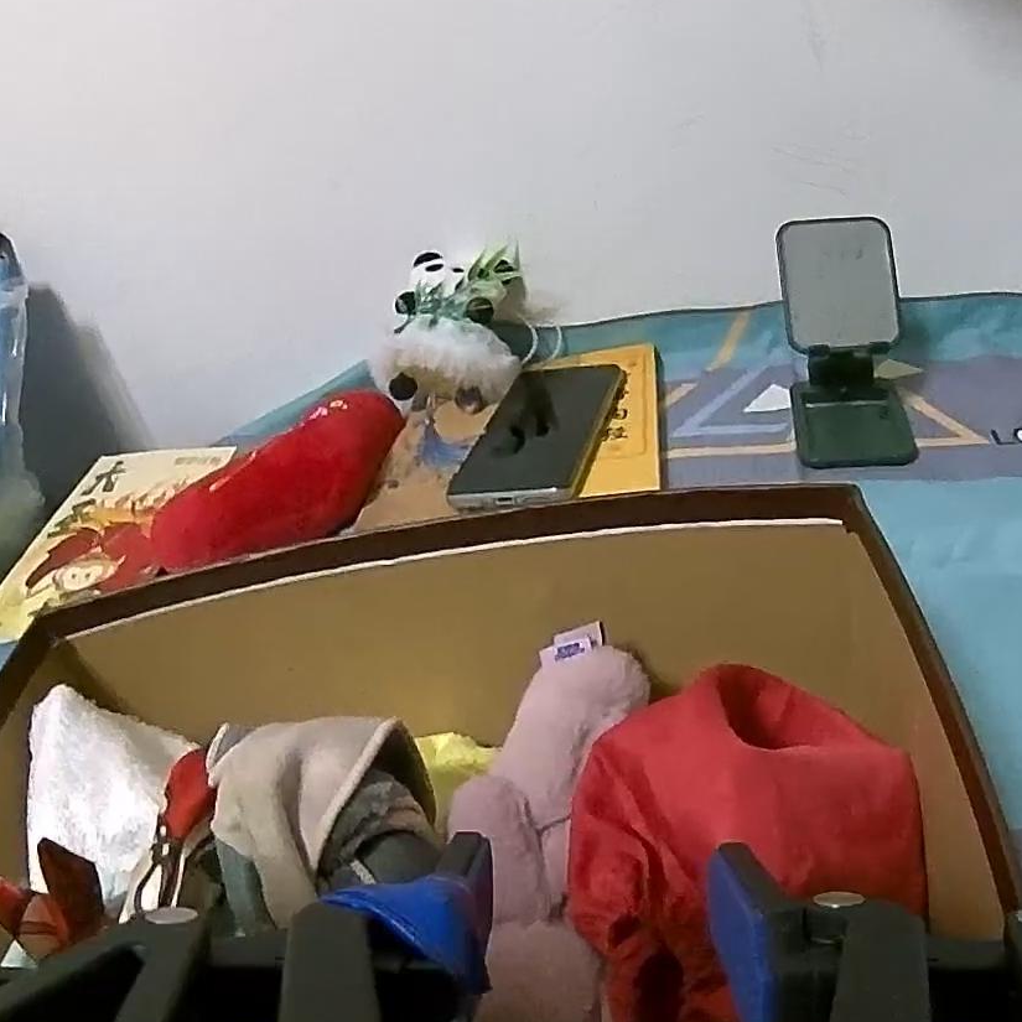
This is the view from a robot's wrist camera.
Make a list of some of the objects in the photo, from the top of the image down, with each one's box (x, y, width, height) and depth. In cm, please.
- green phone stand: [777, 217, 140, 253]; 48.8 cm
- panda plush toy: [369, 245, 155, 168]; 56.6 cm
- black smartphone: [446, 365, 178, 147]; 53.3 cm
- red fabric bag: [151, 390, 254, 182]; 50.9 cm
- white towel: [26, 686, 168, 227]; 26.1 cm
- gray cloth: [207, 716, 225, 213]; 22.3 cm

